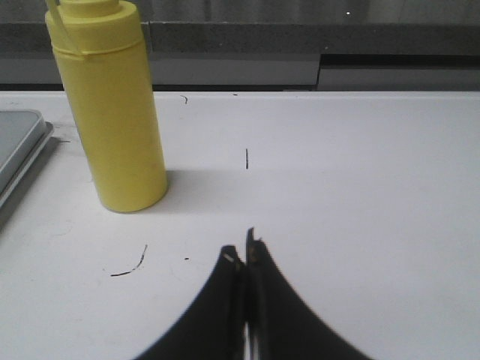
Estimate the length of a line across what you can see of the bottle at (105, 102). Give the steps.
Physical size ≈ 6.0 cm
Opposite edges: (71, 110), (153, 93)
Size in the image = √((153 − 71)² + (110 − 93)²) = 84 px
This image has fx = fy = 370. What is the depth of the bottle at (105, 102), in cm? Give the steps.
Depth = focal length × physical size ÷ size in the image = 370 × 6.0 ÷ 84 = 26.4 cm
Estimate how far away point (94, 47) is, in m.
0.237
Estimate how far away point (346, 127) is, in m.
0.450
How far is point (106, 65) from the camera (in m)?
0.247
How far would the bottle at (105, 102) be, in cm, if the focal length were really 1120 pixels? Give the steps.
Depth = focal length × physical size ÷ size in the image = 1120 × 6.0 ÷ 84 = 80.0 cm
